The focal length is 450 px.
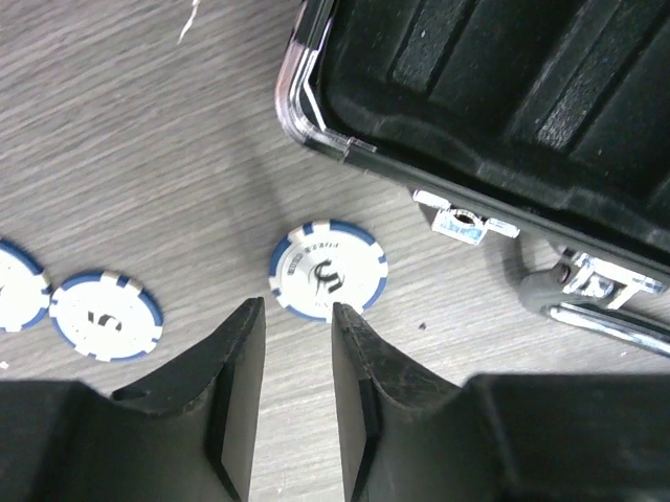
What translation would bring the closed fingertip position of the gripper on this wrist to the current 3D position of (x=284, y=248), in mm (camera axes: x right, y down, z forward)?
(-3, -20, 0)

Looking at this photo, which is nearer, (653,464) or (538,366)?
(653,464)

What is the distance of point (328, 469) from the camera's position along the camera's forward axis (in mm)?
216

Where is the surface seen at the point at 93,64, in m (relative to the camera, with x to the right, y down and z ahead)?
(-0.065, -0.050, 0.116)

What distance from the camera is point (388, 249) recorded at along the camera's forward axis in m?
0.153

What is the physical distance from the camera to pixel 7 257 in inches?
5.62

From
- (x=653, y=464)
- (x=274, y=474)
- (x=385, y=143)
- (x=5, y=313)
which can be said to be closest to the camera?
(x=653, y=464)

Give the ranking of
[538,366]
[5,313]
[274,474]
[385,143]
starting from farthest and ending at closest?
[274,474] → [538,366] → [5,313] → [385,143]

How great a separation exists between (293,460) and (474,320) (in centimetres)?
10.9

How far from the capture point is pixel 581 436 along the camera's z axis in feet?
0.108

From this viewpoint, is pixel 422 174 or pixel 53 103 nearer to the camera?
pixel 422 174

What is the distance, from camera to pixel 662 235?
104 millimetres

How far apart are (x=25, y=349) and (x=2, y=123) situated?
91mm

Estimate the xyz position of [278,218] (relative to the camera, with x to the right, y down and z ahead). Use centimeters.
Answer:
(-1.8, -1.1, 14.4)

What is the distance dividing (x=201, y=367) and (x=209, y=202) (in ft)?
0.222

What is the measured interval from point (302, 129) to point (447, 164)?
0.107 feet

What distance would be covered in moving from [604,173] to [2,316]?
199 mm

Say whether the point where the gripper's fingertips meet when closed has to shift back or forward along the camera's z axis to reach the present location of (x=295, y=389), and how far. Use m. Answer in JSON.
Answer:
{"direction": "forward", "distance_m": 0.037}

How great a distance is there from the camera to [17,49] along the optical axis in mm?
113

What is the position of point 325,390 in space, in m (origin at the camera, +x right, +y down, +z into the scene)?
(-0.004, 0.058, 0.187)

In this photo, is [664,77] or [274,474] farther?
[274,474]

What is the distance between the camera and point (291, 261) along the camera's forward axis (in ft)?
0.500

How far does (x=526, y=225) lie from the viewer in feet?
0.357

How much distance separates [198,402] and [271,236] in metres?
0.090

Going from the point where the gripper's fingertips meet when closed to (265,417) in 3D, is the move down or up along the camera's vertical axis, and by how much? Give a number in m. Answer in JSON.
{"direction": "down", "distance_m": 0.054}

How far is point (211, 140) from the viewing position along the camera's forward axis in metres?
0.129

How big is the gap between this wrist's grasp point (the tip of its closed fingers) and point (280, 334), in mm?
25
